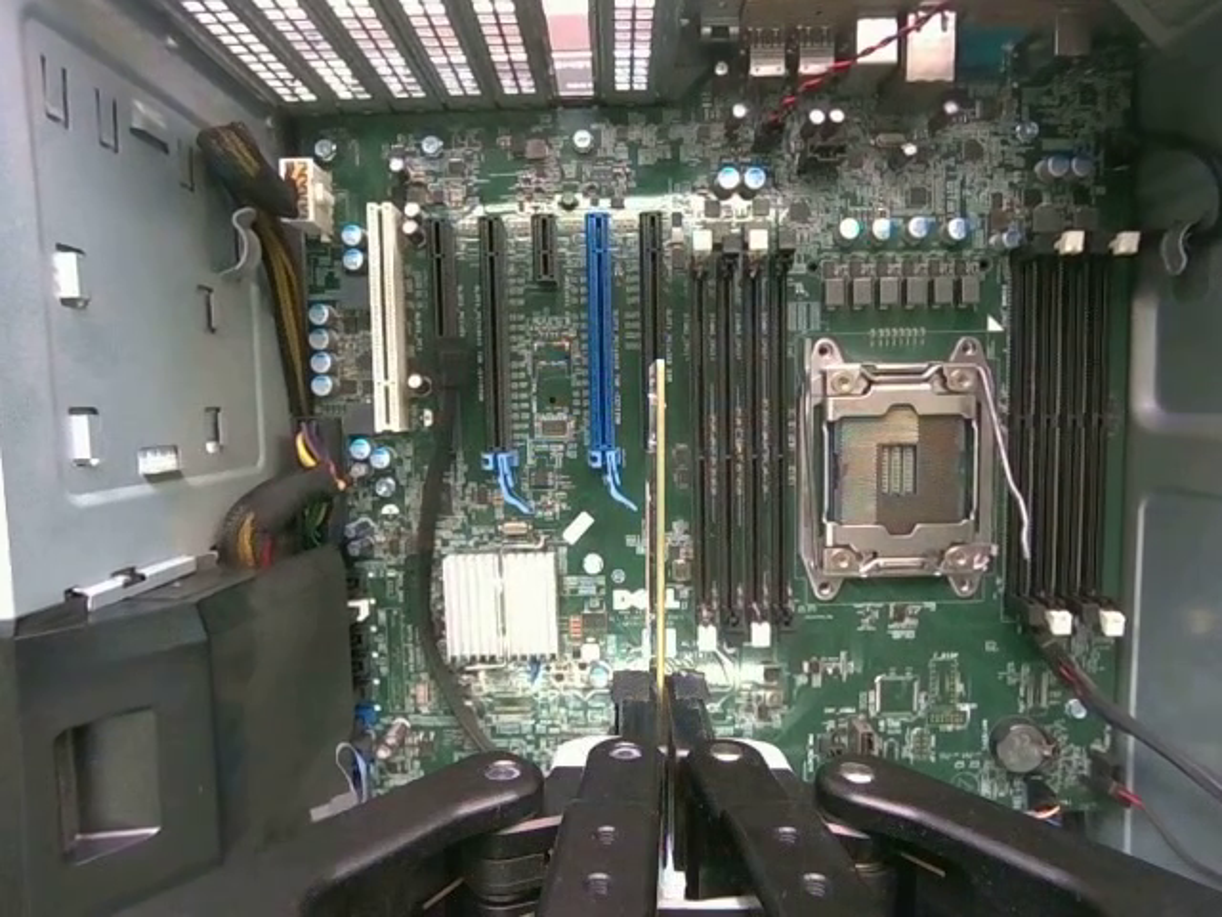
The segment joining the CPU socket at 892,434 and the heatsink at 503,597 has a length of 16.6 cm.
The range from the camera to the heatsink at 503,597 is 29.8 cm.
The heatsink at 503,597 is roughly 4.4 cm across.
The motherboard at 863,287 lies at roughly 28.9 cm from the camera.
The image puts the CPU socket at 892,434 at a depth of 29.4 cm.
